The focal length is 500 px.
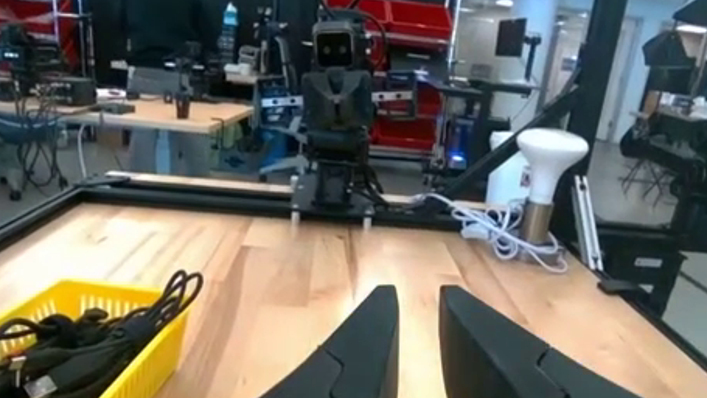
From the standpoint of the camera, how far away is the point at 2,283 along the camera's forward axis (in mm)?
497

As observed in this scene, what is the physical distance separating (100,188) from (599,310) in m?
0.696

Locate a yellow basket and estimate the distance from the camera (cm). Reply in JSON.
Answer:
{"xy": [47, 359], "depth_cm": 30.2}

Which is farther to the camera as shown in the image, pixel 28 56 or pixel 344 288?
pixel 28 56

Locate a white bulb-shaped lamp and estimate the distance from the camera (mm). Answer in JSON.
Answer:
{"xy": [543, 173], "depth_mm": 665}

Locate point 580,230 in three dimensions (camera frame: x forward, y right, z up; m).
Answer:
(0.717, 0.331, -0.047)

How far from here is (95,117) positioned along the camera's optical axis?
6.123 ft

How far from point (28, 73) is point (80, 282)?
6.619ft

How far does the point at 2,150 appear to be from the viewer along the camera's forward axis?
3.118m

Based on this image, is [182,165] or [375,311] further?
[182,165]

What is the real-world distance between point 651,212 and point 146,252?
798 millimetres

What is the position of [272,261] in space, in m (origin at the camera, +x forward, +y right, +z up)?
(0.606, -0.096, -0.076)

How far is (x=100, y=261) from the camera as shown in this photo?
0.560m

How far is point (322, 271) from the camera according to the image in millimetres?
593

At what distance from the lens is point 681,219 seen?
0.798 metres

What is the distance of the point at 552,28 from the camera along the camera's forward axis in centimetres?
450.2

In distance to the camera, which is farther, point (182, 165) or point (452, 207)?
point (182, 165)

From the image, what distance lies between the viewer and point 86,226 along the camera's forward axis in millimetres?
655

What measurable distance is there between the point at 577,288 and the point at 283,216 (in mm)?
421
